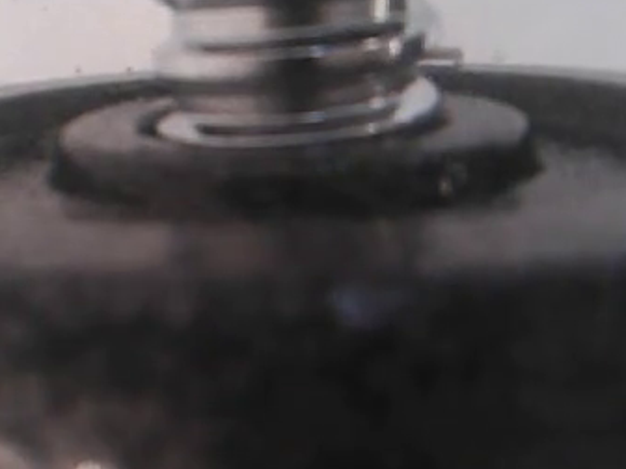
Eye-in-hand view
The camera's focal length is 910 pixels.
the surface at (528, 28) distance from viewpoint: 156 millimeters.
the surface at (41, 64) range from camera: 131 millimeters.
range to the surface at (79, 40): 132 millimeters.
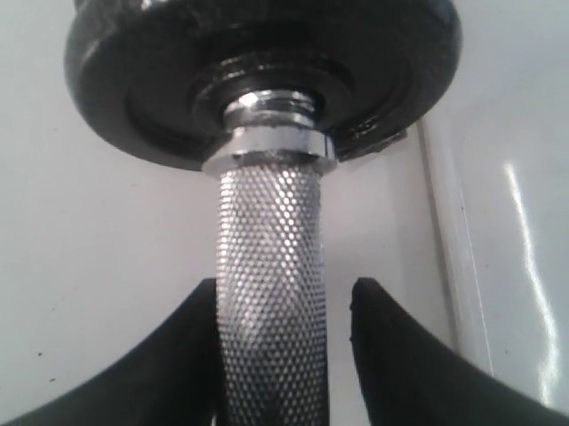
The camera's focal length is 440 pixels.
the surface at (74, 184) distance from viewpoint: 157 millimeters.
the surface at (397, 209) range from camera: 194 millimeters.
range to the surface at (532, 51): 251 millimeters.
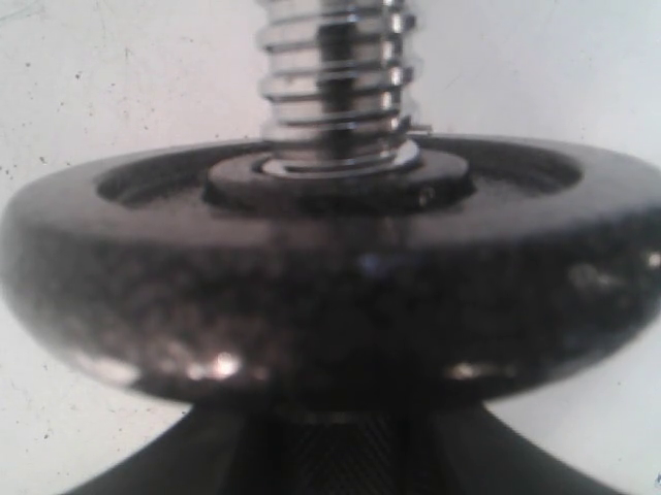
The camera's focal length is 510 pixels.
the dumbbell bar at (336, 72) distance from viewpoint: 102 millimeters.
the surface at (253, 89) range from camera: 134 millimeters.
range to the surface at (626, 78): 167 millimeters.
